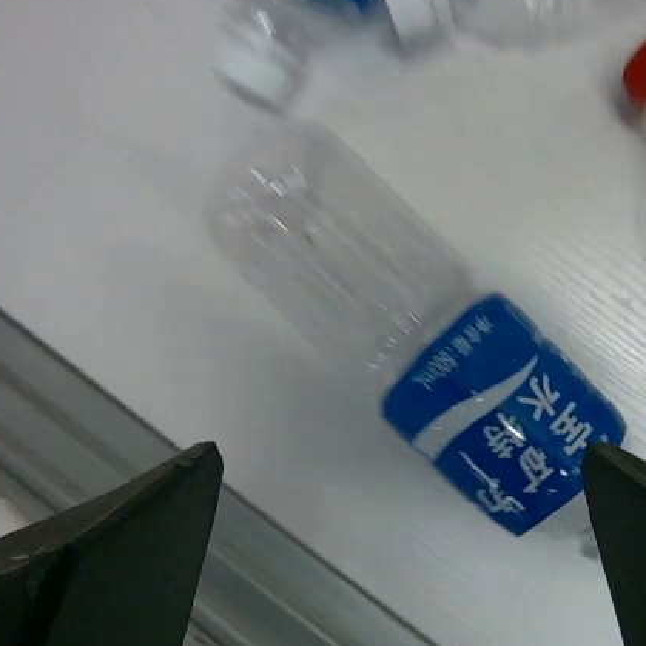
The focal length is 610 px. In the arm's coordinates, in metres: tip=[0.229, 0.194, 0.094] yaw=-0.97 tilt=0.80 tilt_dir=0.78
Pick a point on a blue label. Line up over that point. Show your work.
Blue label: pixel (494, 404)
Going straight down, the gripper lands at: (429, 425)
Error right in the picture ≈ 0.020 m
Error up in the picture ≈ 0.007 m
Picture right, in the arm's axes = (cos(yaw), sin(yaw)) = (cos(-0.97), sin(-0.97)) = (0.565, -0.825)
Picture up, in the arm's axes = (-sin(yaw), cos(yaw)) = (0.825, 0.565)
Move = error right × picture right + error up × picture up = 0.020 × (0.565, -0.825) + 0.007 × (0.825, 0.565) = (0.017, -0.013) m
Target = tip + move = (0.229, 0.194) + (0.017, -0.013) = (0.246, 0.181) m
Distance to move = √(0.017² + (-0.013)²) = 0.021 m
Already lined up (within 0.02 m)? 0.021 ≥ 0.02, so no
